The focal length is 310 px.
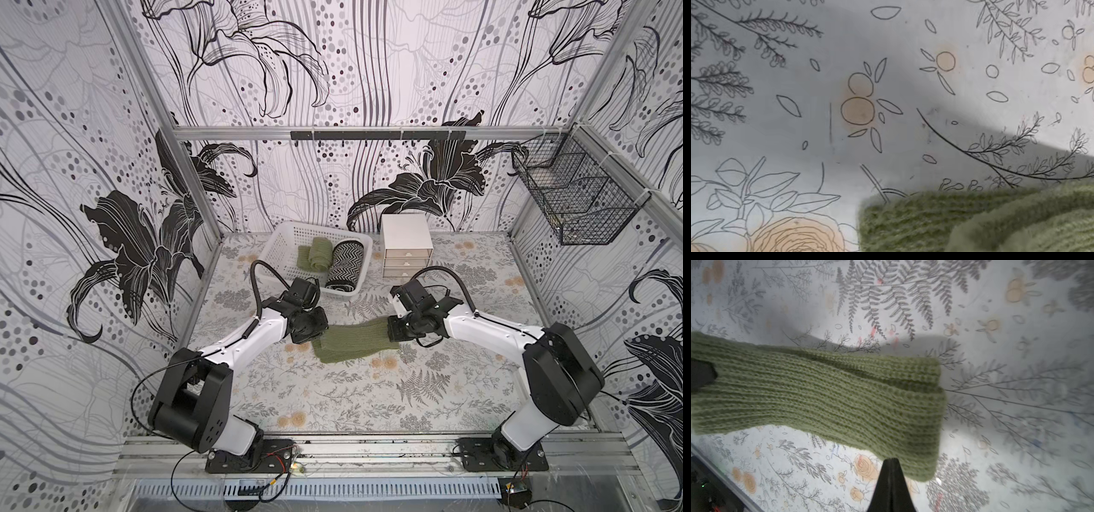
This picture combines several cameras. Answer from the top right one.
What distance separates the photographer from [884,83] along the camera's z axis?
143mm

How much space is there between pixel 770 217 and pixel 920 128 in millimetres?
69

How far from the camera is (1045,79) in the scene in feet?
0.487

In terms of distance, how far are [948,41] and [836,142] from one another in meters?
0.063

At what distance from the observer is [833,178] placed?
0.146 m

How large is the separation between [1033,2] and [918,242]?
0.119 meters

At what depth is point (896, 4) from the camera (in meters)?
0.141

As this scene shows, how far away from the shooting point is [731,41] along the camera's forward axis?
0.453 feet

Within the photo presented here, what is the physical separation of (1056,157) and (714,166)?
15.0cm

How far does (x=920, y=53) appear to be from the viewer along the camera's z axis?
143 mm

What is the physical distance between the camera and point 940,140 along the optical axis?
148 mm

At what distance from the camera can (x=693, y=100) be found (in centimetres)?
13.9

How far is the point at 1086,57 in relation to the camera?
149mm

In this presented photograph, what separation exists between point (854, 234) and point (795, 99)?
0.058m

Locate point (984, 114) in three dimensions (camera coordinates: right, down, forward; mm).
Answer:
(44, -5, 148)

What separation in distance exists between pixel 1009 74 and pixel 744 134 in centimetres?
11.1

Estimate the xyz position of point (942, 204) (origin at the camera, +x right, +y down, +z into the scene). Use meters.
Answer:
(0.023, 0.034, 0.146)

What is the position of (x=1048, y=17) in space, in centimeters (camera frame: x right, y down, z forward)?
(7.5, -5.0, 14.6)
